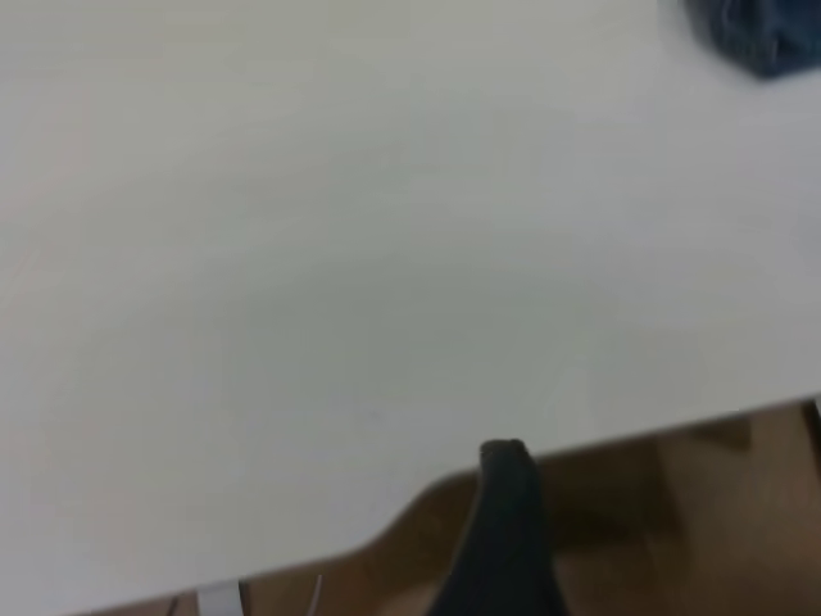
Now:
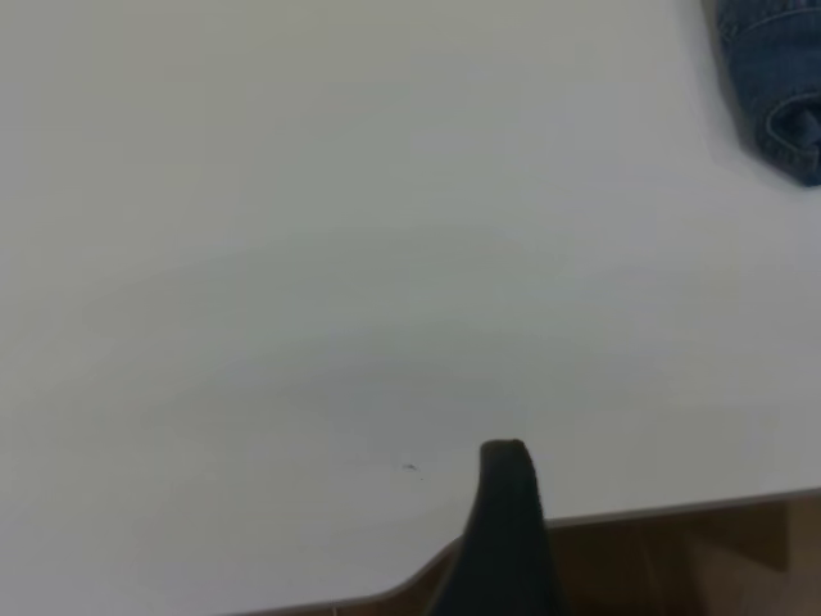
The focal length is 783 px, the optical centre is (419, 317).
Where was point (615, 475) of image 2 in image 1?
[579, 399]
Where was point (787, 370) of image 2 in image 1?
[747, 277]
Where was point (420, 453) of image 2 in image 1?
[381, 392]
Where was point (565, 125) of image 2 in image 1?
[511, 24]
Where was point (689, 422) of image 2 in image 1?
[652, 339]
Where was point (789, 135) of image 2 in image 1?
[746, 25]
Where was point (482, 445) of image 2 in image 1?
on the gripper
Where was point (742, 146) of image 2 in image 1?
[697, 39]
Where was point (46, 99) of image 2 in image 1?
out of view
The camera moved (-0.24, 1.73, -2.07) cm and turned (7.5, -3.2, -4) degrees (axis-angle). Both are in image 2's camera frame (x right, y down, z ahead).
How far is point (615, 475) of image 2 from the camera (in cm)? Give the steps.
Match in image 1: (579, 399)
Lens distortion: small
With the camera's turn undone = (579, 399) rotated by (-7.5, 3.2, 4) degrees = (620, 519)
Disparity in y = 519 - 475 = 44 px
Pixels from centre = 519 - 317 = 202 px
Depth = (focal length × move down - pixels from centre × move ahead) / disparity = (783 × 1.73 - 202 × (-2.07)) / 44 = (1354.59 - (-418.14)) / 44 = 1772.73 / 44 = 40.3 cm
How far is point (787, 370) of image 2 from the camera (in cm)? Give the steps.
Match in image 1: (747, 277)
Lens distortion: small
With the camera's turn undone = (747, 277) rotated by (-7.5, 3.2, 4) degrees = (800, 405)
Disparity in y = 405 - 370 = 35 px
Pixels from centre = 405 - 317 = 88 px
Depth = (focal length × move down - pixels from centre × move ahead) / disparity = (783 × 1.73 - 88 × (-2.07)) / 35 = (1354.59 - (-182.16)) / 35 = 1536.75 / 35 = 43.9 cm
